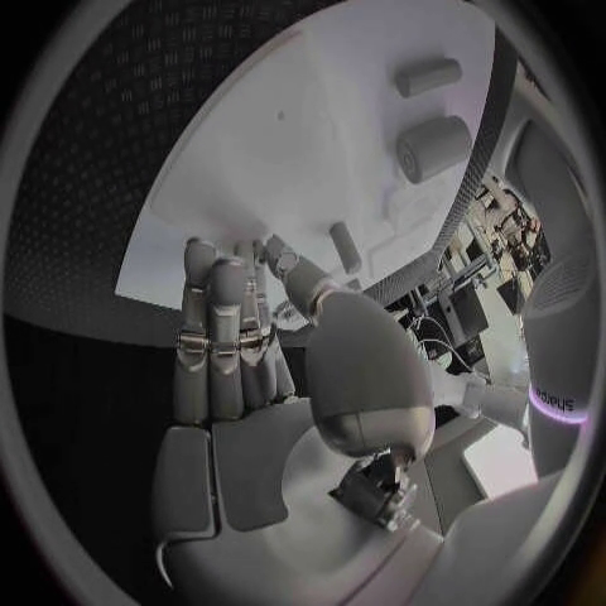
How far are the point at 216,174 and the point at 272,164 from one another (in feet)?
0.106

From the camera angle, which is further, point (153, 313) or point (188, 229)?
point (153, 313)

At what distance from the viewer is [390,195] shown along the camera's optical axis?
14.5 cm

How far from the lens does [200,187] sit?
0.079 m

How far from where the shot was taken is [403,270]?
37.8cm

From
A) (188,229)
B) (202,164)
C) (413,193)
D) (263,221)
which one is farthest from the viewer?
(413,193)

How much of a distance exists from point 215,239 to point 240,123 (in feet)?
0.227

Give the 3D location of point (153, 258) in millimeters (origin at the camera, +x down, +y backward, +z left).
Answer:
(-29, -109, 122)

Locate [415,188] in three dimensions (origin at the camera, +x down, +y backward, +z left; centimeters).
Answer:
(-9.8, -14.2, -12.7)

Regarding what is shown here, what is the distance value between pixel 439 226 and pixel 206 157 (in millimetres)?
361

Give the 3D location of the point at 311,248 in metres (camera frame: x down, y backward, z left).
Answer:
(-0.043, -0.166, -0.013)

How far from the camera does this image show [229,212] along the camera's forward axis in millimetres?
101

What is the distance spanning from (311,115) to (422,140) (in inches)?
3.46

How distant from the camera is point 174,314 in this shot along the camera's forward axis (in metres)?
0.197

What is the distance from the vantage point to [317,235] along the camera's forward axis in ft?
0.504

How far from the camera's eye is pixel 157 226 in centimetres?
9.1

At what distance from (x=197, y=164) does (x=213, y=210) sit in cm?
2.8

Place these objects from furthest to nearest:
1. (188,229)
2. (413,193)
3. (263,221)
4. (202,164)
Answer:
(413,193) → (263,221) → (188,229) → (202,164)

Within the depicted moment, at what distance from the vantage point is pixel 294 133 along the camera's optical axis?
0.251ft

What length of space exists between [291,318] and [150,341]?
25.1cm

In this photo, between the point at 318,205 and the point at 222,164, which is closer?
the point at 222,164

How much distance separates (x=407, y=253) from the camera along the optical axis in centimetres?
28.4
